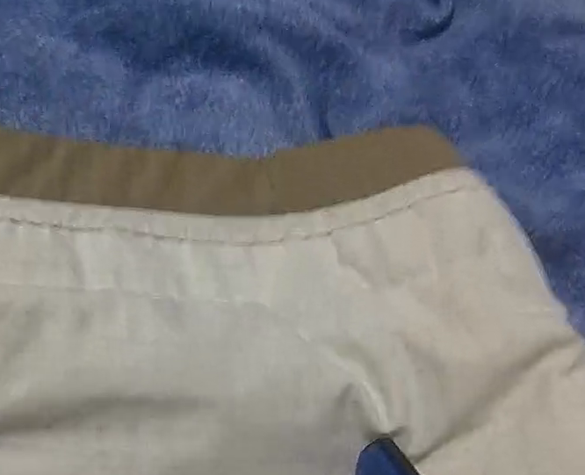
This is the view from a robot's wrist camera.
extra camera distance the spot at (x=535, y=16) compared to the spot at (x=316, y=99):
4.7 centimeters
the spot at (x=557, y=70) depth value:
29.9 centimeters
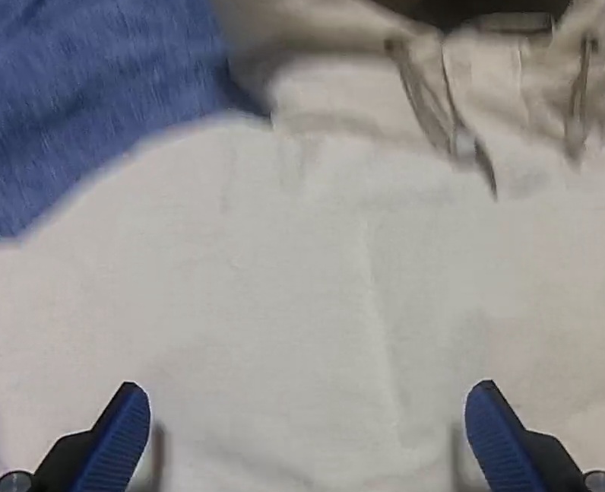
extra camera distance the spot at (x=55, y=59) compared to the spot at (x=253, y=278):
10.1 centimeters
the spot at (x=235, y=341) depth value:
17.3 centimeters
